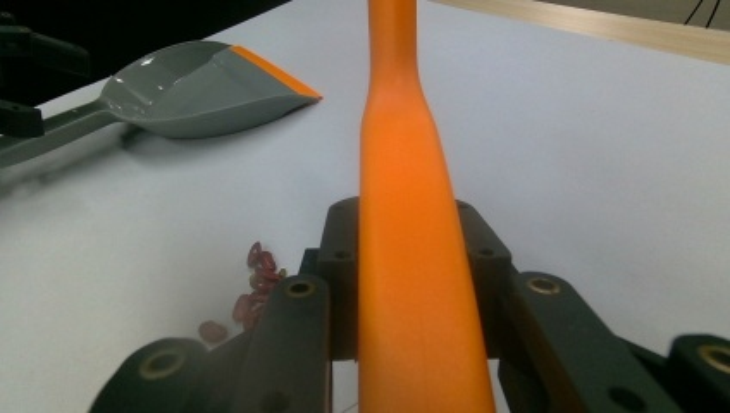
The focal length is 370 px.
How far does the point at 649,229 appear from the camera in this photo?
0.18 m

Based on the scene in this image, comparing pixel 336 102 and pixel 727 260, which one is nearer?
pixel 727 260

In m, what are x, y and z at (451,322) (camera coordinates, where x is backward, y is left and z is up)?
(-0.068, -0.016, -0.021)

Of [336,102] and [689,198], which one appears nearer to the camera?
[689,198]

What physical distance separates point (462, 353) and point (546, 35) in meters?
0.35

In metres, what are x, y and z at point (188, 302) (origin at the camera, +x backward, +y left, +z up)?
(-0.194, 0.091, -0.050)

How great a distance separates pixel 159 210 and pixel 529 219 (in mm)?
230

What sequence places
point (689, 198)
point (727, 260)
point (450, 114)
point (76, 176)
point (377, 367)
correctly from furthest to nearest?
point (76, 176)
point (450, 114)
point (689, 198)
point (727, 260)
point (377, 367)

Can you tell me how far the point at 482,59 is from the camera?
319mm

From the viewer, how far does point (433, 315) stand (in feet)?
0.23

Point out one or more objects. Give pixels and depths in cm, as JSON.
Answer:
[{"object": "orange brush handle", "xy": [405, 258], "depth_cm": 7.8}]

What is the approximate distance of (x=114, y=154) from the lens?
309 millimetres

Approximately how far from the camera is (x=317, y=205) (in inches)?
8.95

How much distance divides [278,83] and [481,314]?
0.30 m

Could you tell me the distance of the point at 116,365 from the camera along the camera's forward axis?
176 mm

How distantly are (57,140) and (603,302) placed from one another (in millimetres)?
368

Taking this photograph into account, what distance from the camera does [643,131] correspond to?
0.23 m

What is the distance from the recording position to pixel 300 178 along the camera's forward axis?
0.815ft
